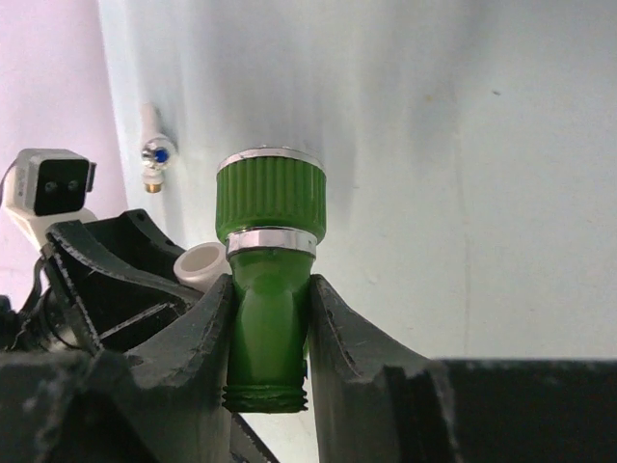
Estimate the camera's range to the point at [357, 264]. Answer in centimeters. The point at [357, 264] sits about 26.2 centimeters away.
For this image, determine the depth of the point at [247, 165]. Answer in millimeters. Depth: 128 millimeters.
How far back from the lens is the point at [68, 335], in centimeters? Approximately 27.0 centimeters.
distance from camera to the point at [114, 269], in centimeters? Its depth is about 24.2 centimeters.
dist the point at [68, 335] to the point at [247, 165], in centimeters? 22.2 centimeters
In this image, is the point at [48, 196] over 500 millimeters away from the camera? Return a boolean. False
